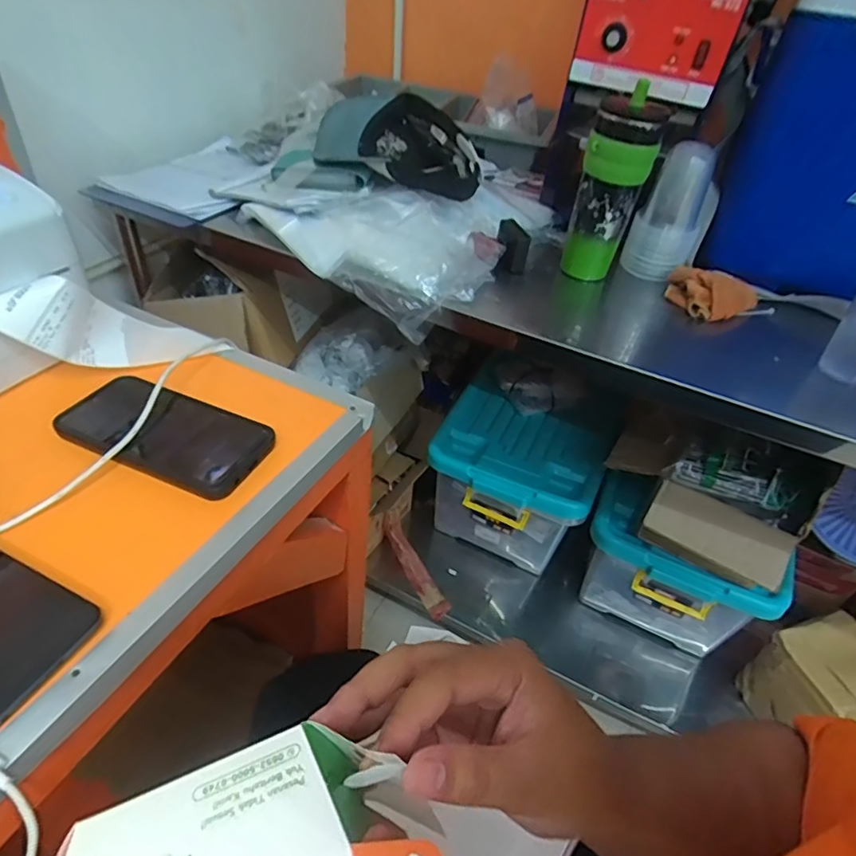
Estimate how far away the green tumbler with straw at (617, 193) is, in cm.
71.3
